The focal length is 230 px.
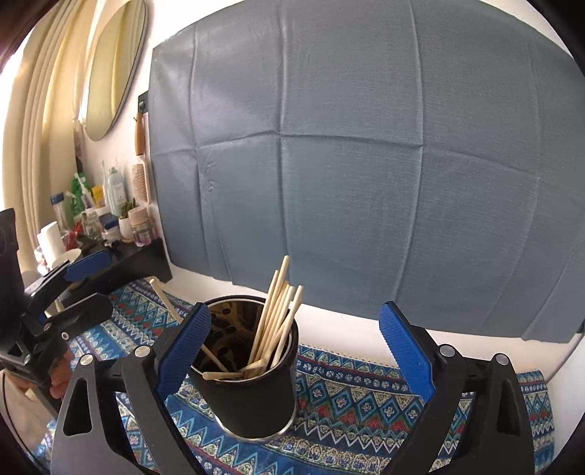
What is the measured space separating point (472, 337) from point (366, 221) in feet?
1.075

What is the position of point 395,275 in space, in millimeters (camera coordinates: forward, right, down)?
(333, 165, 51)

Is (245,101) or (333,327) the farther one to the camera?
(333,327)

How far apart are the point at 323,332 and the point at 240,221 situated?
0.846ft

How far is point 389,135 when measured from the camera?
257 mm

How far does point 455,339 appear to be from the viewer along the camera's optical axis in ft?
1.048

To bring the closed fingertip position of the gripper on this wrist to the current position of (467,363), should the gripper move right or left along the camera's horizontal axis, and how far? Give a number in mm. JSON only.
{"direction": "right", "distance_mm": 62}

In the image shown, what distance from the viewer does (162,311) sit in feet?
1.306

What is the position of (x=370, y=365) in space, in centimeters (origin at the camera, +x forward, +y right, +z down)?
(30.5, 12.6, 19.4)

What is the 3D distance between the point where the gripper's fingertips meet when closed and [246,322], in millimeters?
124

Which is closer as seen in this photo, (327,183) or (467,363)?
(467,363)

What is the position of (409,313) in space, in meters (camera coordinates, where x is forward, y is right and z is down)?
(0.349, 0.210, 0.124)

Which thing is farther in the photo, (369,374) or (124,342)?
(124,342)

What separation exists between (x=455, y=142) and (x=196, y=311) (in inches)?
13.23

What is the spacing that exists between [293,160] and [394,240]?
7.65 inches

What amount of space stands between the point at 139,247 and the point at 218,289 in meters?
0.262

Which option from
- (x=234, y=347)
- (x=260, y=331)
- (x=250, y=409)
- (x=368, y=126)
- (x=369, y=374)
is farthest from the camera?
(x=369, y=374)

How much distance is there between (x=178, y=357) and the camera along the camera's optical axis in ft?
0.237

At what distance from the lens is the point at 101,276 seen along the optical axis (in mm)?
397

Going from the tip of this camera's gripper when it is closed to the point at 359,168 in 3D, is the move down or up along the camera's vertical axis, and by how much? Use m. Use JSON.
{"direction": "up", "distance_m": 0.142}

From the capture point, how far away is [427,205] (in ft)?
0.888

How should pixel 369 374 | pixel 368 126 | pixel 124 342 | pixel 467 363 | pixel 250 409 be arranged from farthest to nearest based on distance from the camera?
pixel 124 342 → pixel 369 374 → pixel 368 126 → pixel 250 409 → pixel 467 363

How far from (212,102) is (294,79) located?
0.166 m

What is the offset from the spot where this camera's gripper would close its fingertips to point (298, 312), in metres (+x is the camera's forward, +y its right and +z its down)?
(0.307, 0.011, 0.101)

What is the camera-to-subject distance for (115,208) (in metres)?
0.549

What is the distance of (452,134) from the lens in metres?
0.217

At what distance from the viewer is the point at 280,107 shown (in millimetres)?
301
